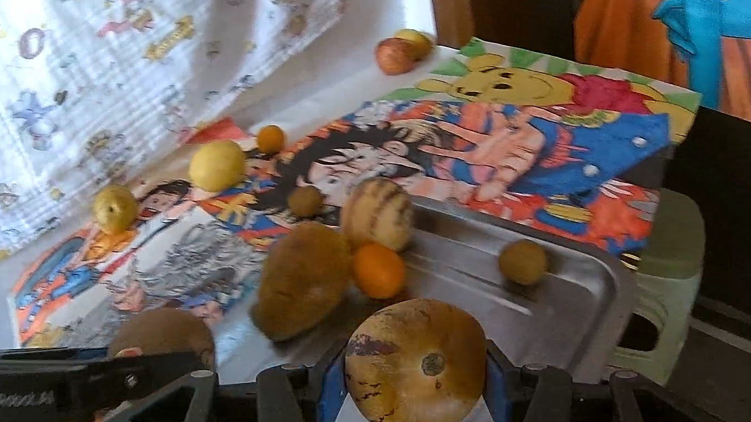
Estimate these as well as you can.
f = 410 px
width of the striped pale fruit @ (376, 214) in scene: 4.6 centimetres.
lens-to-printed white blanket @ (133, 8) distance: 31.0 centimetres.
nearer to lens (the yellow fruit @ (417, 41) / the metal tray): The metal tray.
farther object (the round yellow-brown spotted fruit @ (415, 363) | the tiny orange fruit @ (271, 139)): The tiny orange fruit.
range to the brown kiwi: 31.8 centimetres.
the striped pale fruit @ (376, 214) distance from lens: 24.7 centimetres.
